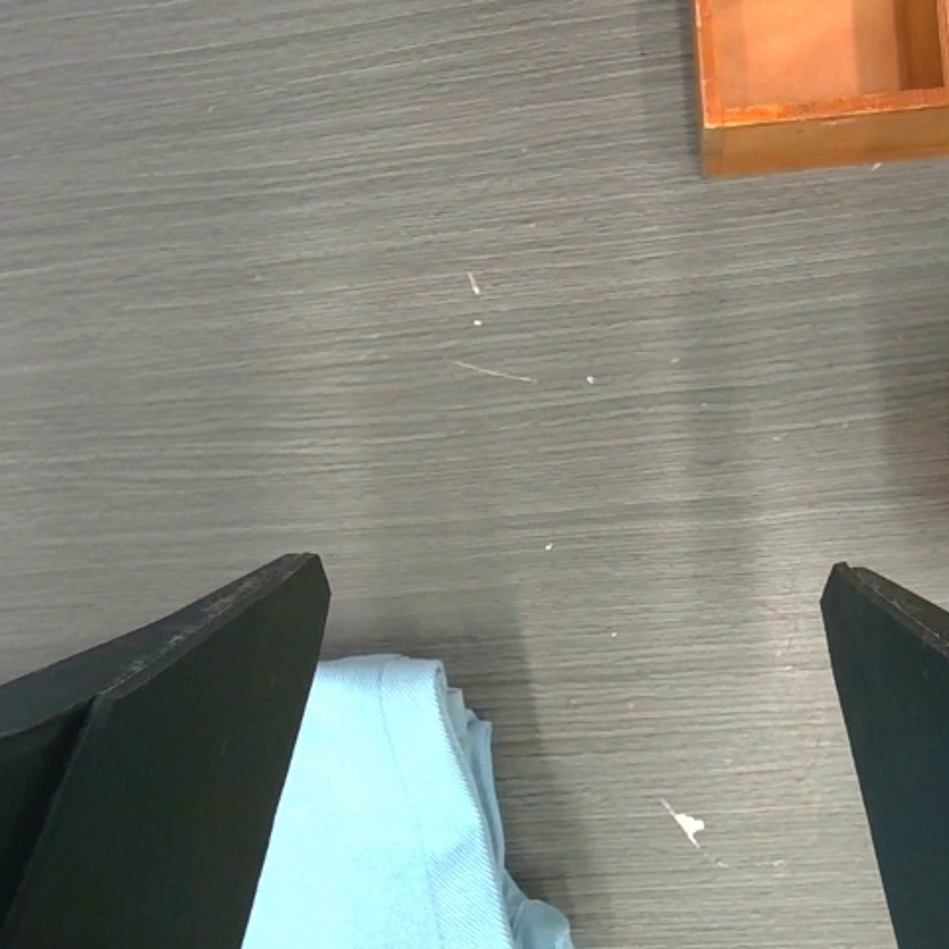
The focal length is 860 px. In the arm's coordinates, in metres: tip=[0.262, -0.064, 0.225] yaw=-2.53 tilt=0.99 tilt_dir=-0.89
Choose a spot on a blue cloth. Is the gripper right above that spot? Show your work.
Blue cloth: pixel (388, 878)
Spot straight below the gripper: (630, 581)
Gap right in the image ≈ -0.084 m
Gap up in the image ≈ -0.106 m
Image right, in the arm's axes = (cos(yaw), sin(yaw)) = (cos(-2.53), sin(-2.53)) = (-0.819, -0.574)
Image up, in the arm's axes = (-sin(yaw), cos(yaw)) = (0.574, -0.819)
Move = gap right × image right + gap up × image up = -0.084 × (-0.819, -0.574) + (-0.106) × (0.574, -0.819) = (0.008, 0.135) m
Goal = tip + move = (0.262, -0.064) + (0.008, 0.135) = (0.270, 0.071) m
Distance to move = √(0.008² + 0.135²) = 0.135 m
Lined up (within 0.02 m)? 0.135 ≥ 0.02, so no
